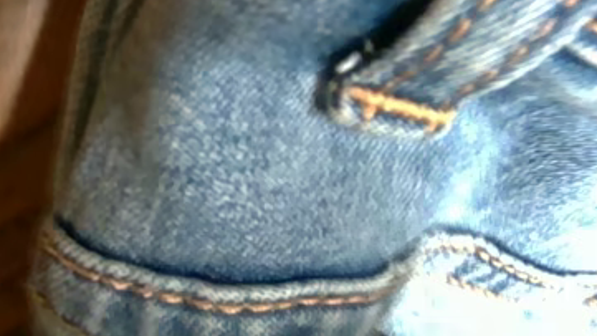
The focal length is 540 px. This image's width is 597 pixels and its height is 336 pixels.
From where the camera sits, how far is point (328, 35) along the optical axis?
0.238 ft

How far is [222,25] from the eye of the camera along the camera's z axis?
67 mm

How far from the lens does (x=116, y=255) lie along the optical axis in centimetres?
6.6

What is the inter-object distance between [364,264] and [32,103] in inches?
2.15

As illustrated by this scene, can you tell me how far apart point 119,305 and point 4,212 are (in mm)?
30

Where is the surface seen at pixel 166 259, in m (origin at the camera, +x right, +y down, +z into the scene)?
(-0.017, 0.012, 0.067)

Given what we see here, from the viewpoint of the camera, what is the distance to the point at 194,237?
6.8 cm

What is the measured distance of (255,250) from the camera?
0.233 ft

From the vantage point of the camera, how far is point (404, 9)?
77 millimetres

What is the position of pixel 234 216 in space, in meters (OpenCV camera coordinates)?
(-0.009, 0.006, 0.069)

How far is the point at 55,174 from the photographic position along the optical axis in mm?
79

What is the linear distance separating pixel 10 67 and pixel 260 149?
39 millimetres

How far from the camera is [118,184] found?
6.6cm

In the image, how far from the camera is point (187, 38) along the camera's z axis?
66 mm

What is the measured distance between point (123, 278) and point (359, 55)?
4.3 cm

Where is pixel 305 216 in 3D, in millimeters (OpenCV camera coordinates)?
(1, 6, 74)

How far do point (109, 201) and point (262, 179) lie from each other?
0.065 feet

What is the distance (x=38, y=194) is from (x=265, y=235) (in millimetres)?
39
